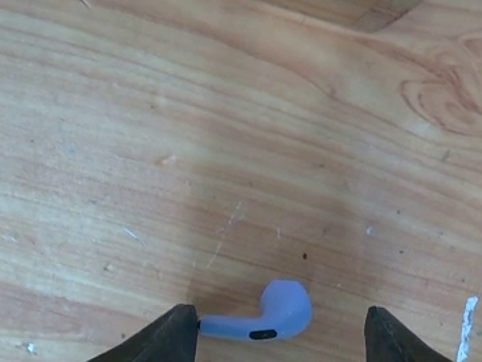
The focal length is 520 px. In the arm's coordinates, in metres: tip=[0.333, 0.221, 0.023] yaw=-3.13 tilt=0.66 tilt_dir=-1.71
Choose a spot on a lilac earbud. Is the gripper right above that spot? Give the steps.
Lilac earbud: pixel (286, 302)
Where the gripper would land: (278, 317)
Error right in the picture ≈ 0.002 m
Error up in the picture ≈ 0.005 m
Picture right, in the arm's axes = (cos(yaw), sin(yaw)) = (cos(-3.13), sin(-3.13)) = (-1.000, -0.012)
Picture up, in the arm's axes = (-sin(yaw), cos(yaw)) = (0.012, -1.000)
Move = error right · picture right + error up · picture up = 0.002 · (-1.000, -0.012) + 0.005 · (0.012, -1.000) = (-0.002, -0.005) m
Goal = tip + move = (0.333, 0.221) + (-0.002, -0.005) = (0.331, 0.216) m
Distance to move = √((-0.002)² + (-0.005)²) = 0.005 m
Lined up (within 0.02 m)? 0.005 < 0.02, so yes
